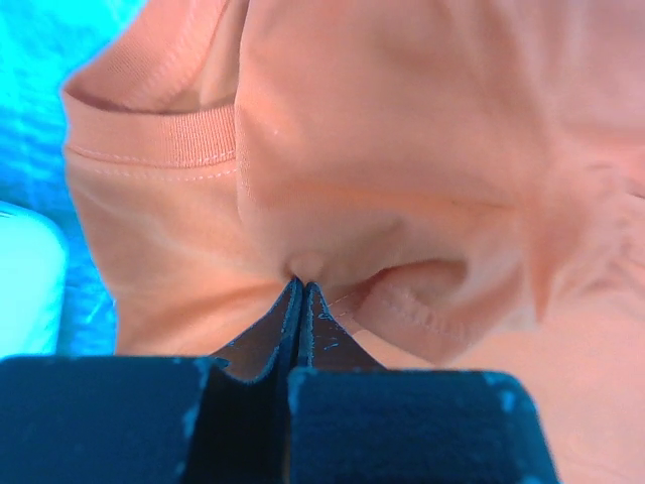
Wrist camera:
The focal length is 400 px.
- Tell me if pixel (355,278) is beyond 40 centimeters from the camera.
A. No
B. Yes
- A
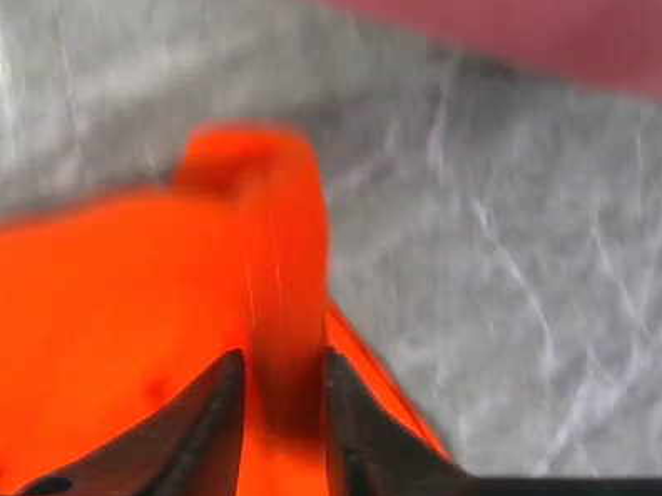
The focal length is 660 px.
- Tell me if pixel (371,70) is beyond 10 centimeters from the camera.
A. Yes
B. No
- A
